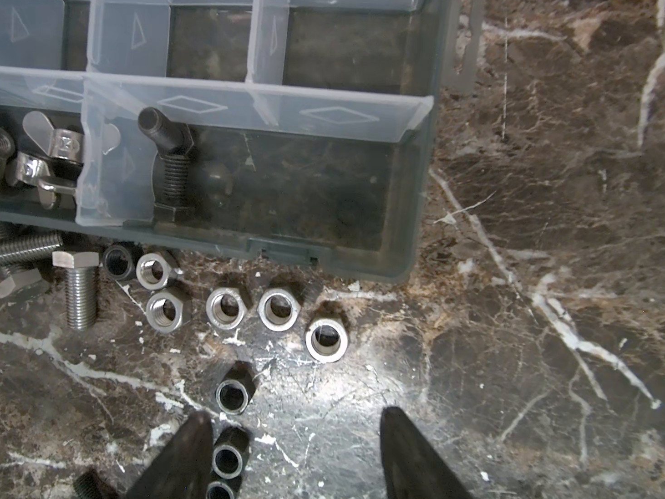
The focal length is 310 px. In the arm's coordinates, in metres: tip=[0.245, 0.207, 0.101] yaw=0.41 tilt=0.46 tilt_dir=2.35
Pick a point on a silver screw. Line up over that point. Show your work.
Silver screw: pixel (80, 263)
Spot straight below the gripper: (319, 339)
Gap right in the image ≈ -0.141 m
Gap up in the image ≈ 0.041 m
Image right, in the arm's axes = (cos(yaw), sin(yaw)) = (cos(0.41), sin(0.41)) = (0.917, 0.399)
Image up, in the arm's axes = (-sin(yaw), cos(yaw)) = (-0.399, 0.917)
Move = gap right × image right + gap up × image up = -0.141 × (0.917, 0.399) + 0.041 × (-0.399, 0.917) = (-0.146, -0.019) m
New position = tip + move = (0.245, 0.207) + (-0.146, -0.019) = (0.099, 0.188) m
Distance to move = √((-0.146)² + (-0.019)²) = 0.147 m
Lined up before moving (within 0.02 m)? 0.147 ≥ 0.02, so no
